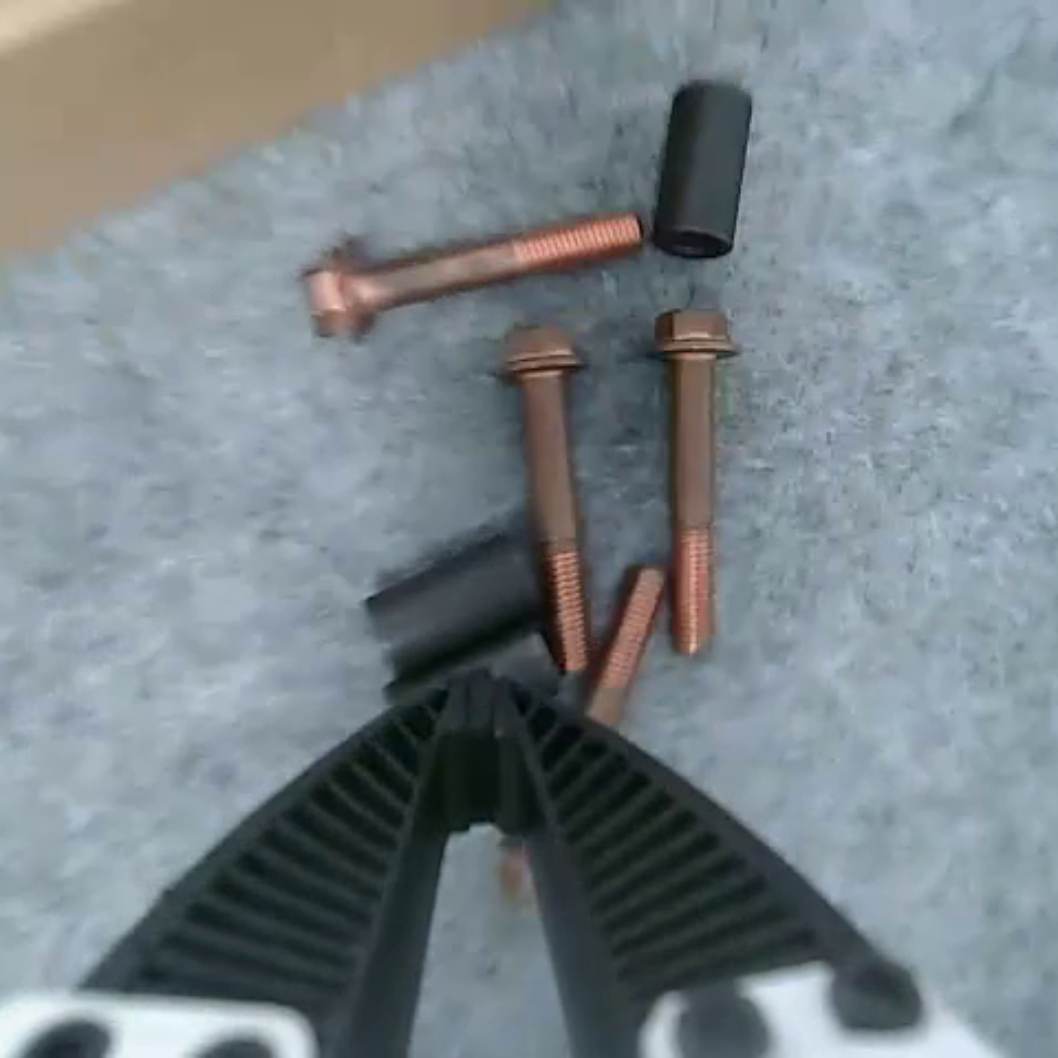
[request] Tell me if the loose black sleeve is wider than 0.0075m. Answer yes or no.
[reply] Yes.
